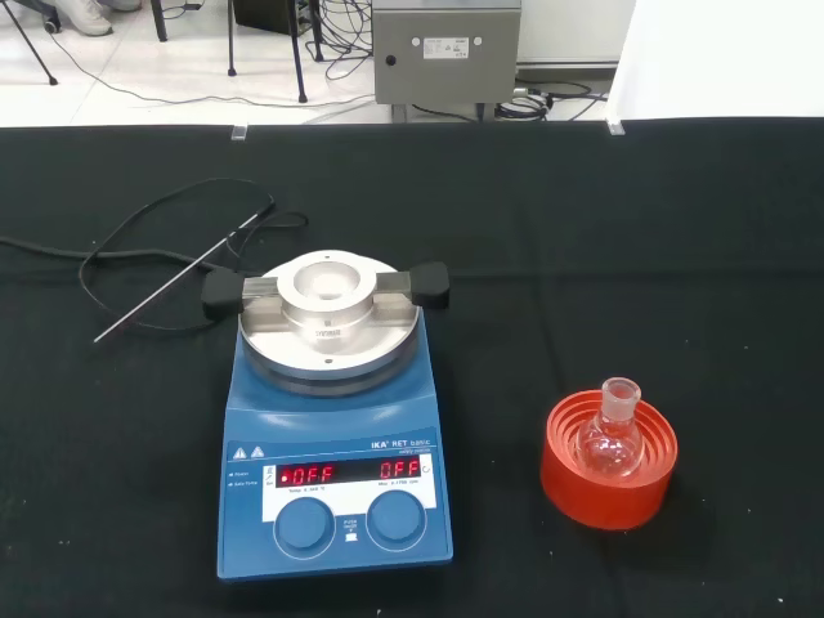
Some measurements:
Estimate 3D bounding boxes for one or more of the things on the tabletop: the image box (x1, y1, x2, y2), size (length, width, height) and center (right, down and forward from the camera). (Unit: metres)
1. blue hotplate stirrer: [203, 251, 453, 581], [0.223, 0.177, 0.117], [-0.056, 0.076, 0.586] m

